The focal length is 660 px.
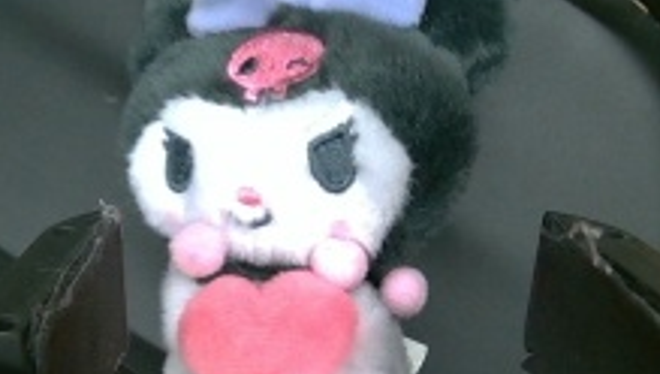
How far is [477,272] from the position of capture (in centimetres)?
16.7

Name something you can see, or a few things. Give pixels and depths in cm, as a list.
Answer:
- toy (284, 218): 12.0 cm

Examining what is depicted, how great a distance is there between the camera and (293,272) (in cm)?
11.8

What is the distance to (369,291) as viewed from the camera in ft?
0.408

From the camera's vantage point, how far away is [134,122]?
13.2 centimetres

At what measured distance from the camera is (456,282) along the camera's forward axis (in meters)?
0.166

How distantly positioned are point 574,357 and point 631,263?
16mm

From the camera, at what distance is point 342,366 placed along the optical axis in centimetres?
11.2

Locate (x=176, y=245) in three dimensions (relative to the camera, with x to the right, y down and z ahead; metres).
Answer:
(-0.029, 0.011, 0.121)

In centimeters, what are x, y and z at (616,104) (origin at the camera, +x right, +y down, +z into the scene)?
(7.3, -2.1, 17.6)

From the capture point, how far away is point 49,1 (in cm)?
17.7

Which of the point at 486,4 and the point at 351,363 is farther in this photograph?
the point at 486,4

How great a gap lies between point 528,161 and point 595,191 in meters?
0.018

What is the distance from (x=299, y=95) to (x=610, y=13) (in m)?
0.101

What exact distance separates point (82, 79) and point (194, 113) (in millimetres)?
64

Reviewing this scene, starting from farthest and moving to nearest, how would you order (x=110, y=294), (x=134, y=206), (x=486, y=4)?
(x=134, y=206) → (x=486, y=4) → (x=110, y=294)

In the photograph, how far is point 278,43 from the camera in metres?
0.128

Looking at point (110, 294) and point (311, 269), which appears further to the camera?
point (311, 269)
